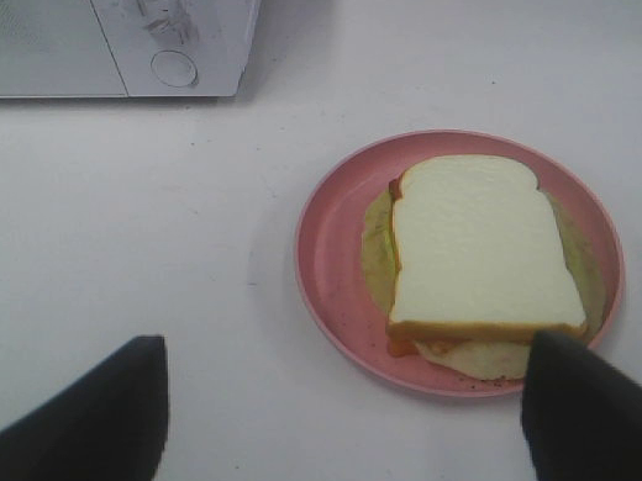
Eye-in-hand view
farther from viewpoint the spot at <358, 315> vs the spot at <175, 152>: The spot at <175, 152>
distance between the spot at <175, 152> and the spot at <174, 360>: 189mm
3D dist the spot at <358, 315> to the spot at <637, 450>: 319mm
